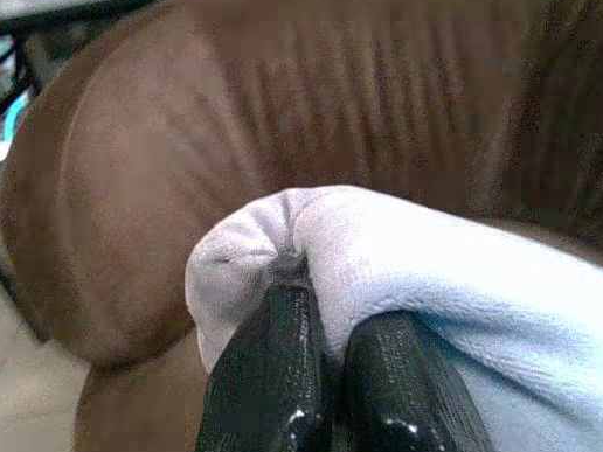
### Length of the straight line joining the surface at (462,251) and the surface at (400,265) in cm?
roughly 1.4cm

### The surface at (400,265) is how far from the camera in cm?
roughly 7.6cm

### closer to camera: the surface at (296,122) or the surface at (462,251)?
the surface at (462,251)

